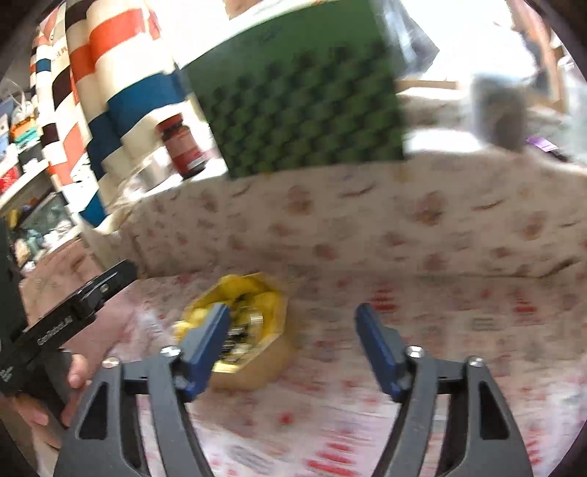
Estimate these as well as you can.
The 3D distance between the point at (409,322) and the point at (333,435) comes to 5.0 inches.
Looking through the camera, the point at (409,322) is about 7.5 inches away.
Weighing the point at (246,265) against the point at (365,170) for camera distance, the nearer is the point at (365,170).
Of the point at (333,435) and the point at (196,367), the one in front from the camera's view is the point at (196,367).
The point at (283,365) lies at roughly 7.4 inches from the camera.
The point at (246,265) lies at a distance from the point at (196,367) of about 10.7 inches.
